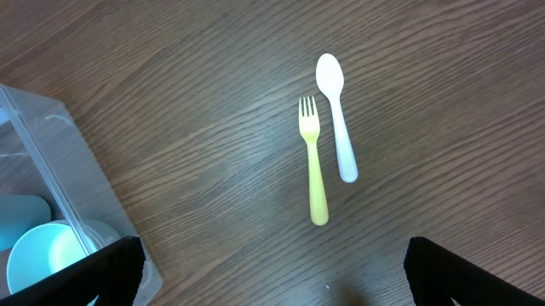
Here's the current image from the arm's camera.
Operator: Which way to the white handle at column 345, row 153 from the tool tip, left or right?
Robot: Right.
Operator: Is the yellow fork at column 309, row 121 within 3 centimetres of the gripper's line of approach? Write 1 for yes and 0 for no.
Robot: 0
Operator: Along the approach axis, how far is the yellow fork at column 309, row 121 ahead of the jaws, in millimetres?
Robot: ~260 millimetres.
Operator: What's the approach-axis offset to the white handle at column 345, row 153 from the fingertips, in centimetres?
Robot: ~23.9 centimetres.
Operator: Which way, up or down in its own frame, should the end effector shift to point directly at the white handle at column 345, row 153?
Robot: Down.
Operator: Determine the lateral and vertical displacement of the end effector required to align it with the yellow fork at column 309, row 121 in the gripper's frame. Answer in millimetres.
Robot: Right: 48 millimetres, then down: 39 millimetres.
